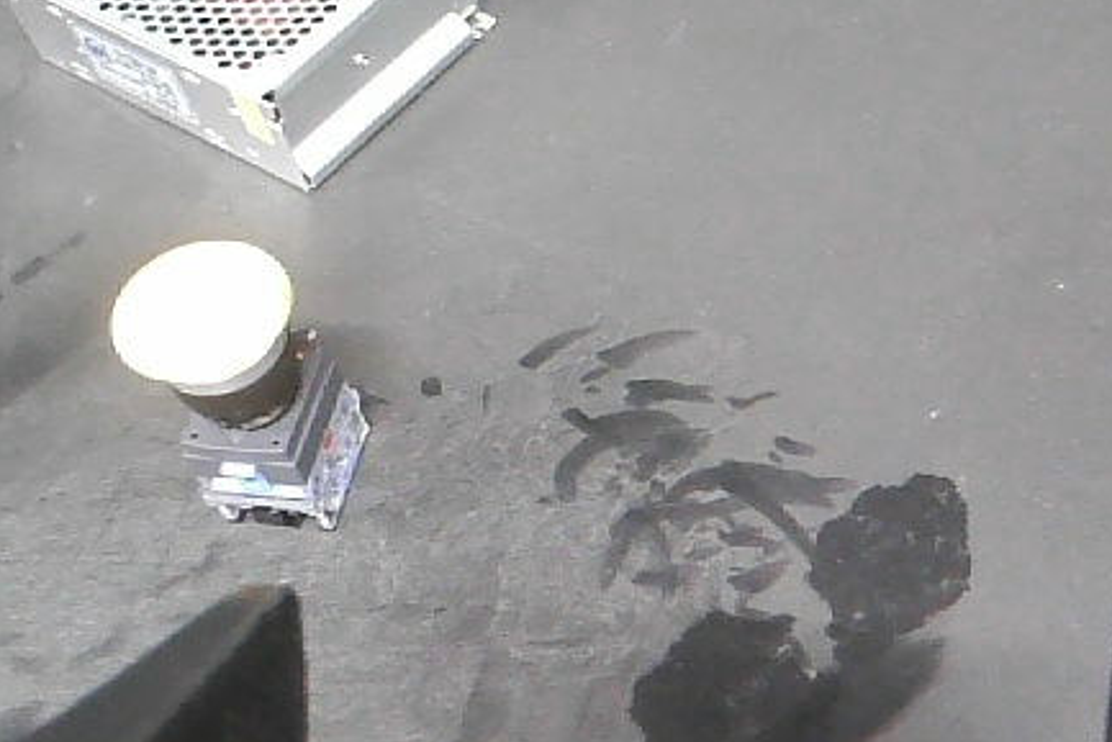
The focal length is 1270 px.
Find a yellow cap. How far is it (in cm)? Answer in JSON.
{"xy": [196, 319], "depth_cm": 28.8}
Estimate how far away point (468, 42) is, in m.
0.447
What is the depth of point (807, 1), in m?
0.458
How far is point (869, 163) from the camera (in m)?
0.409
